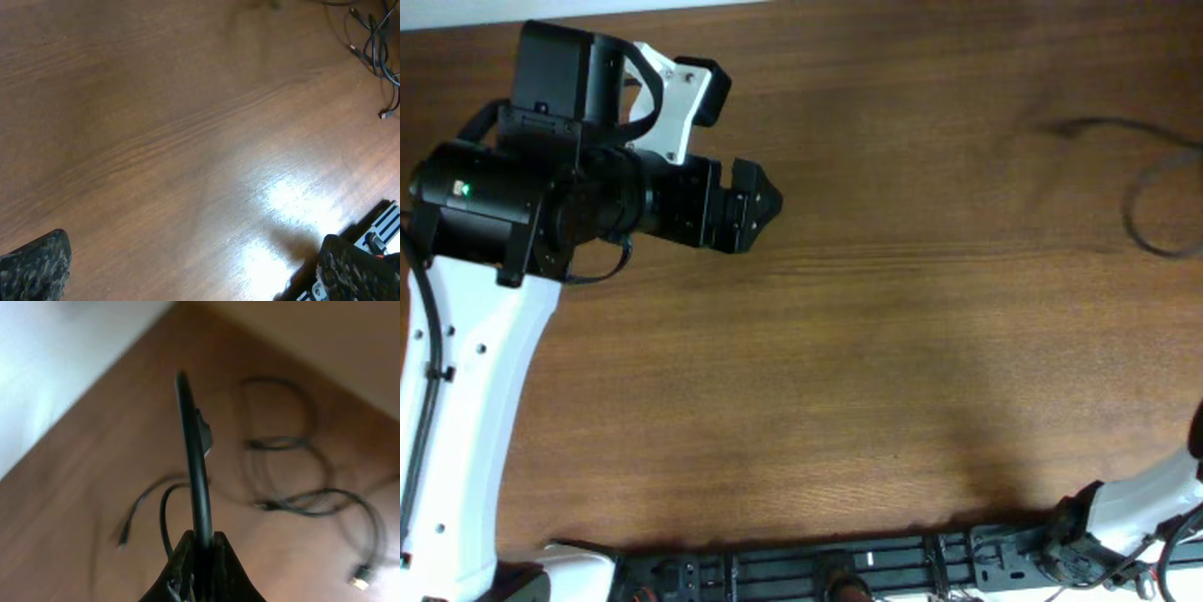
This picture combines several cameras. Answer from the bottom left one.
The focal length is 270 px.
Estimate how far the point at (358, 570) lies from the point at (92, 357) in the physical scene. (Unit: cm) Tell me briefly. About 57.8cm.
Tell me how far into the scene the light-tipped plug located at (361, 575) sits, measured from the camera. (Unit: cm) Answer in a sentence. It's roughly 38.7cm from the lens.
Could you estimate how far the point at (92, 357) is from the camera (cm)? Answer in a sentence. The point at (92, 357) sits about 51.9cm away.
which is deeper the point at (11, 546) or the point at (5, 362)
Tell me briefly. the point at (11, 546)
